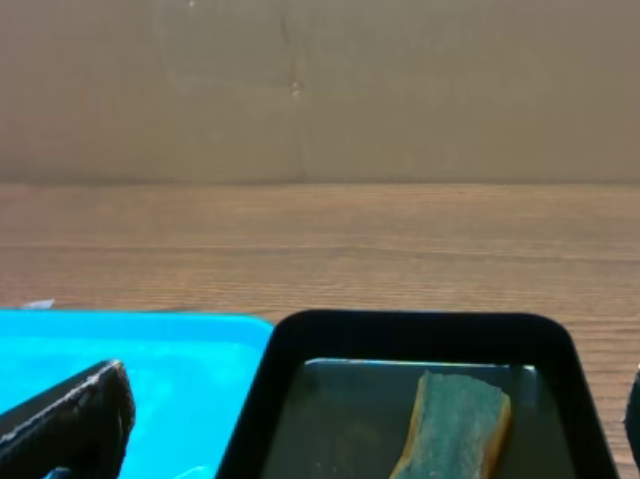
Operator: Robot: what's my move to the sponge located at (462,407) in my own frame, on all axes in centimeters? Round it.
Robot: Measured from the fingertips in the gripper frame, the sponge located at (462,407) lies 5 cm to the right, 15 cm down and 14 cm forward.
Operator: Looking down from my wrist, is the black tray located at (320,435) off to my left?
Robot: yes
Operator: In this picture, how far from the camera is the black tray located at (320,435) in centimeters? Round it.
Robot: Measured from the camera, the black tray located at (320,435) is 31 cm away.
